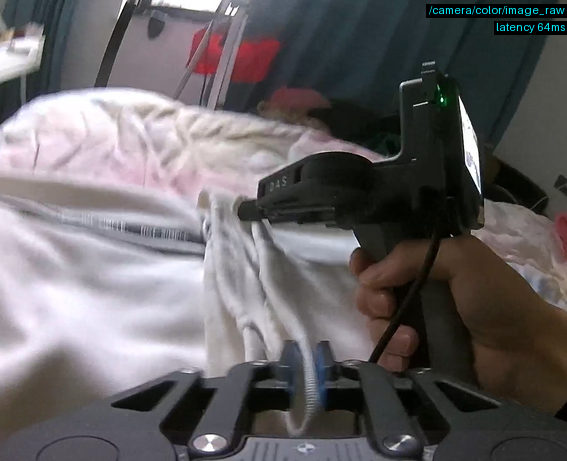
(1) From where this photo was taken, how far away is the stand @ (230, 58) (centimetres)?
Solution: 103.2 centimeters
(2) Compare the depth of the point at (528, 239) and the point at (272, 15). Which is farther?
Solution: The point at (272, 15)
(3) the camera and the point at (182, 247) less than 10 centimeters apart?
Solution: No
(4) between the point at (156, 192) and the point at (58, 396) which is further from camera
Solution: The point at (156, 192)
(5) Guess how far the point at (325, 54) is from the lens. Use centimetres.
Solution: 146.1 centimeters
